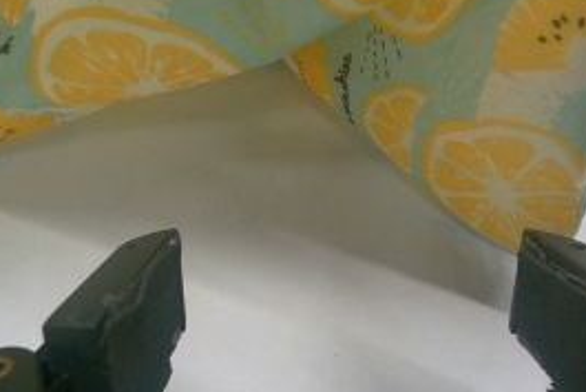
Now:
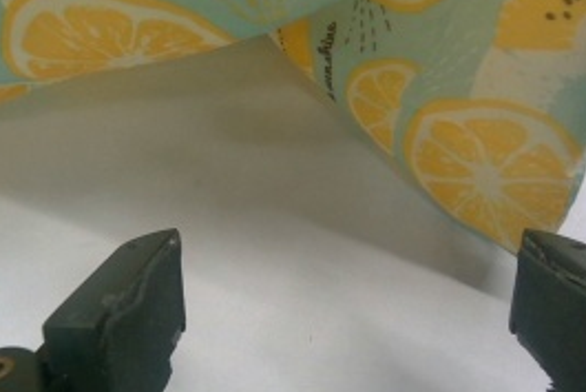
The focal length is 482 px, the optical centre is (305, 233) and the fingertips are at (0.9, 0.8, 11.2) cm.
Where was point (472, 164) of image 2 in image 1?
[485, 180]
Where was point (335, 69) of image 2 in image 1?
[351, 96]
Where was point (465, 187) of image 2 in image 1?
[481, 200]
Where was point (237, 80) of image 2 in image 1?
[261, 108]
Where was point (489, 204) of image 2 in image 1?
[506, 216]
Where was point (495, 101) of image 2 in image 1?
[501, 120]
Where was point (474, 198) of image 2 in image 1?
[491, 210]
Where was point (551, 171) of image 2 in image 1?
[561, 184]
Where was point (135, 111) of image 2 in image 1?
[164, 140]
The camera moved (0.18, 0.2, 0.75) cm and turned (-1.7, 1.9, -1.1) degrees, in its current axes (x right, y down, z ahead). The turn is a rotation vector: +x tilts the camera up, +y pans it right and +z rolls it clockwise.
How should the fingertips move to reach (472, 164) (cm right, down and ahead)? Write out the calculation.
Match in image 1: (485, 180)
Lens distortion: small
Corrected for the turn = (485, 180) rotated by (1.7, -1.9, 1.1) degrees = (469, 169)
Parallax in y = 169 - 164 = 5 px, too small to triangulate
Depth by eye ~ 13.1 cm
Right of the camera = (x - centre x) * depth / focal length = (472 - 305) * 13.1 / 482 = 4.5 cm
Down from the camera = (y - centre y) * depth / focal length = (164 - 233) * 13.1 / 482 = -1.9 cm
Offset = (right, down, depth) - fingertips = (4.5, -1.9, 13.1) - (0.9, 0.8, 11.2) = (3.6, -2.7, 1.9) cm
If I closed now, would that point be between the fingertips? no
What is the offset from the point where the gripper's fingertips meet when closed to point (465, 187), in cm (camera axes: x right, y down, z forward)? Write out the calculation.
Match in image 1: (481, 200)
Lens distortion: small
Corrected for the turn = (481, 200) rotated by (1.7, -1.9, 1.1) degrees = (464, 189)
Parallax in y = 189 - 187 = 2 px, too small to triangulate
Depth by eye ~ 13.3 cm
Right of the camera = (x - centre x) * depth / focal length = (465 - 305) * 13.3 / 482 = 4.4 cm
Down from the camera = (y - centre y) * depth / focal length = (187 - 233) * 13.3 / 482 = -1.3 cm
Offset = (right, down, depth) - fingertips = (4.4, -1.3, 13.3) - (0.9, 0.8, 11.2) = (3.5, -2.1, 2.1) cm
If I closed now, would that point be between the fingertips? no
